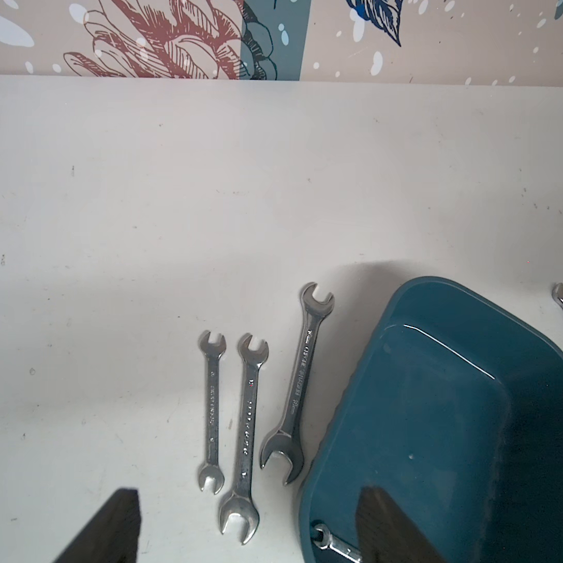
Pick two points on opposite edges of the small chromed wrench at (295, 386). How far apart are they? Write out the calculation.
True size ≈ 15.8 cm
Edges: (282, 455), (315, 283)
Apparent size = √((315 - 282)² + (455 - 283)²) = 175 px
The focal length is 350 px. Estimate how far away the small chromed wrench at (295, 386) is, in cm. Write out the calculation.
Distance = focal length · true size / apparent size = 350 · 15.8 / 175 = 31.6 cm
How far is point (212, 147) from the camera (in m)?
0.418
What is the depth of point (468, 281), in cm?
38.5
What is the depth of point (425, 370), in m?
0.331
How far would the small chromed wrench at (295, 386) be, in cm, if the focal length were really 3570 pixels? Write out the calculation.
Distance = focal length · true size / apparent size = 3570 · 15.8 / 175 = 322.3 cm
